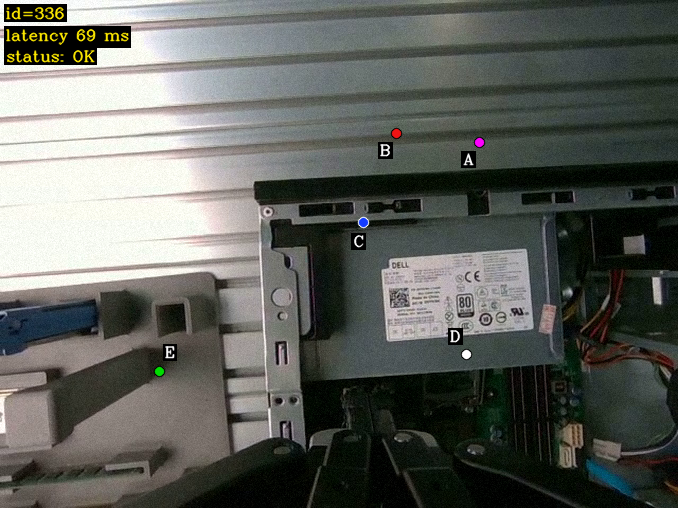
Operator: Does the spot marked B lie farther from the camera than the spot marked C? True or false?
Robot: True.
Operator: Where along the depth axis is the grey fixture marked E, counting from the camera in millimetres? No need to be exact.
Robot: 361
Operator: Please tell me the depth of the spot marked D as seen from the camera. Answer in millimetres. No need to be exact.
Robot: 216
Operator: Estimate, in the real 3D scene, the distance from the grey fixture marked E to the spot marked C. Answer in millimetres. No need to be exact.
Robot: 254
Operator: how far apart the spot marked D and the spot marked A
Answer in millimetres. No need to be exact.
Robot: 232
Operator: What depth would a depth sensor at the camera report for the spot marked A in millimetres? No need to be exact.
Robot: 377
